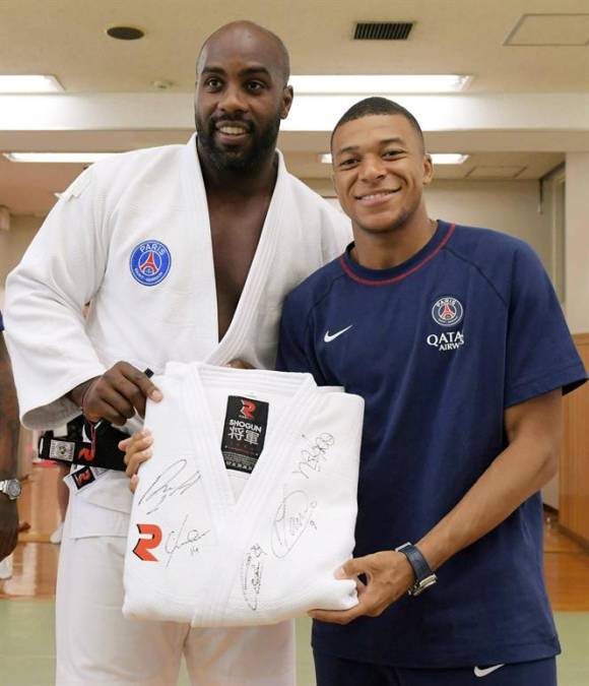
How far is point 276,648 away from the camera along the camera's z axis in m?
1.89

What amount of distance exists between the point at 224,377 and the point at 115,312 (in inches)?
16.5

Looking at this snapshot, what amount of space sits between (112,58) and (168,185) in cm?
478

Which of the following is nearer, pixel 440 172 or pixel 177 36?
pixel 177 36

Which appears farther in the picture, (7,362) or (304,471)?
(7,362)

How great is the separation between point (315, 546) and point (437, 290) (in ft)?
1.77

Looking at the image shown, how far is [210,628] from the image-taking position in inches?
72.9

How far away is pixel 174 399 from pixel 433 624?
62cm

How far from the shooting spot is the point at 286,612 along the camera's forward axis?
1.45m

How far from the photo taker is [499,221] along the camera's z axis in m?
10.1

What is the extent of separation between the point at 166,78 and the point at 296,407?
563cm

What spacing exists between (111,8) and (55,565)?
3.63 meters

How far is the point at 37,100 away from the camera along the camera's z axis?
7086mm

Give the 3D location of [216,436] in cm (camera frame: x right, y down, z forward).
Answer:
(-13, 16, 153)

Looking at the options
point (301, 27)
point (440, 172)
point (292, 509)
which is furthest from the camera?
point (440, 172)

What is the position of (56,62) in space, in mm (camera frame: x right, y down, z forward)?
(-1685, -1983, 6391)

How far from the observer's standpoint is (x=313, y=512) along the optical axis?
1.51 meters

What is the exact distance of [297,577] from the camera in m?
1.44

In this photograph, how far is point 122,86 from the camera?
22.7 ft

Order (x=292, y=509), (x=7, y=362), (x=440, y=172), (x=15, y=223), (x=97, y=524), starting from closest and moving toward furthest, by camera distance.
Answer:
(x=292, y=509), (x=97, y=524), (x=7, y=362), (x=440, y=172), (x=15, y=223)

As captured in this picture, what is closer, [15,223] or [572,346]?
[572,346]

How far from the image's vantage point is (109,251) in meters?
1.89

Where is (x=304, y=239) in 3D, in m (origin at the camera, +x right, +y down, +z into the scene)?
(0.02, -0.23, 2.04)
